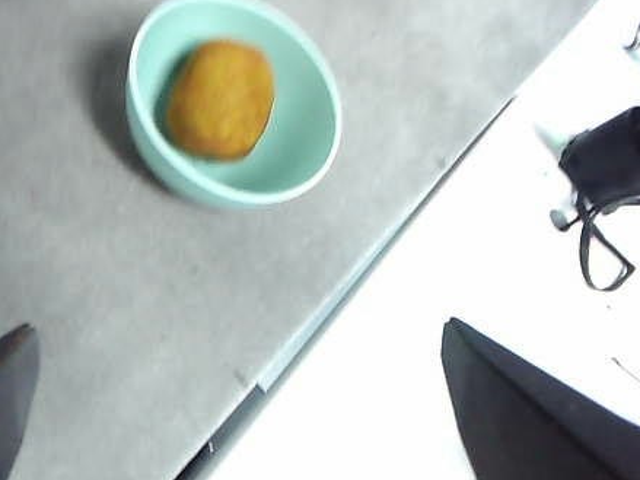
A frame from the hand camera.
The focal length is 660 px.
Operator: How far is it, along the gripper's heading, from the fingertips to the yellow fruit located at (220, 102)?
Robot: ~0.239 metres.
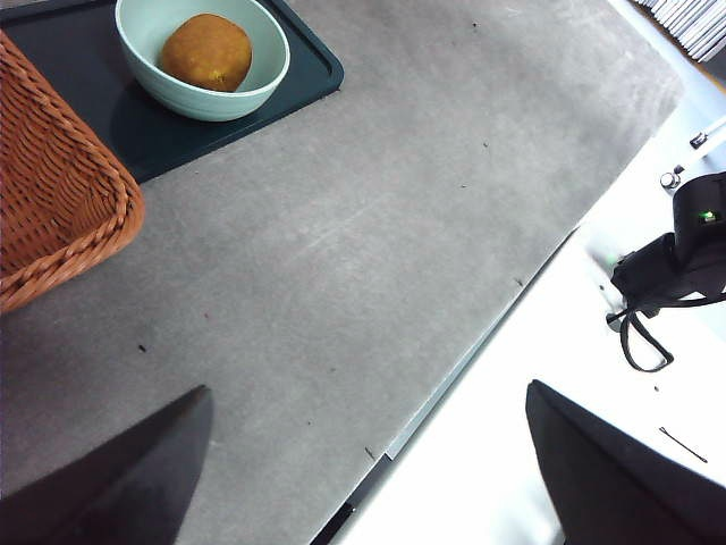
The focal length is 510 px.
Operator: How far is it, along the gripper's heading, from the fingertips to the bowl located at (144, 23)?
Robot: ~0.320 metres.
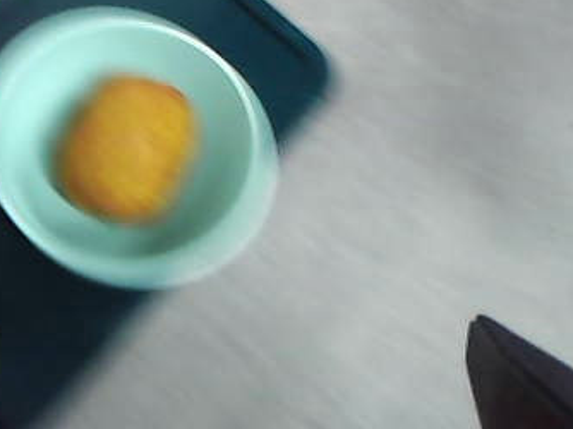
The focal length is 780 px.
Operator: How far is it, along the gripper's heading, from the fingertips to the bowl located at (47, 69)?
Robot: ~0.247 metres.
